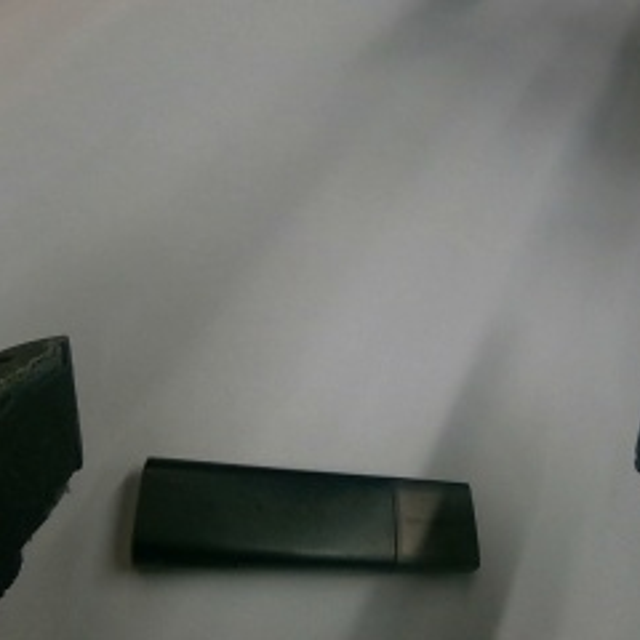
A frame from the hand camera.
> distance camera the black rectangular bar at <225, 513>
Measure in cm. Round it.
10cm
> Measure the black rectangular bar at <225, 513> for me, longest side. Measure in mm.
59mm
